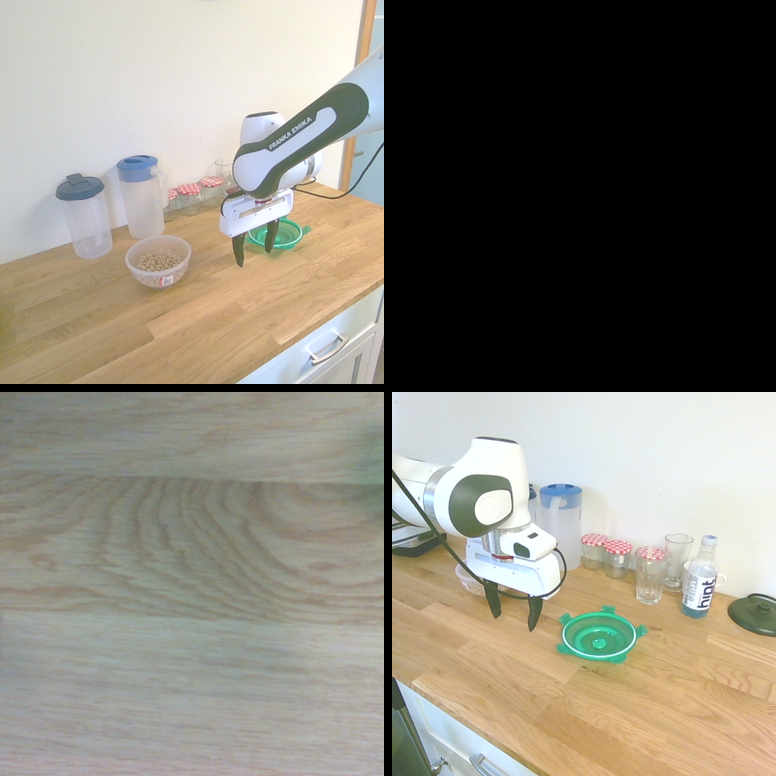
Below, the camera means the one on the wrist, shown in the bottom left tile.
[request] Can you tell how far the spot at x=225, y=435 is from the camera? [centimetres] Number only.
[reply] 19.6
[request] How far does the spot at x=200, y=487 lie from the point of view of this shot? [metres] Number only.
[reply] 0.195
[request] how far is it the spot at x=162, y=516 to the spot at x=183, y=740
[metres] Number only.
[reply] 0.077
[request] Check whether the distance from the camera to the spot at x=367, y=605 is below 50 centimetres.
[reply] yes
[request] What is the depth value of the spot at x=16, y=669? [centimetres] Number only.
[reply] 18.9
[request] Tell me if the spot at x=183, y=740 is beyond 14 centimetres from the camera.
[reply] yes
